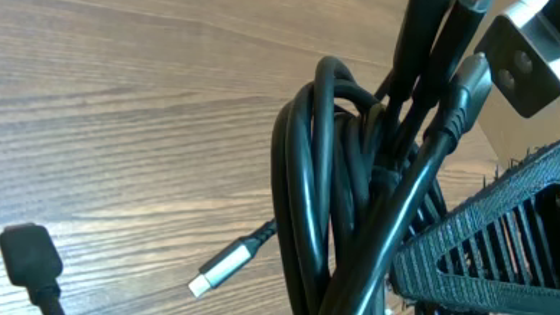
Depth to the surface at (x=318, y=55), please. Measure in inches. 27.7 in or so.
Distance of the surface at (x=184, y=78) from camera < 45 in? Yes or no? yes
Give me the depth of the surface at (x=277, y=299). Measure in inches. Roughly 17.1 in from the viewpoint.
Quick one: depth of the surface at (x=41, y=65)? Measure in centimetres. The camera is 42.3 cm from the surface at (x=41, y=65).
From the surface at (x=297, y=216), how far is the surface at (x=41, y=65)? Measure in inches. They're about 15.4 in apart.
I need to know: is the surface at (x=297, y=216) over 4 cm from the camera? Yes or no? yes
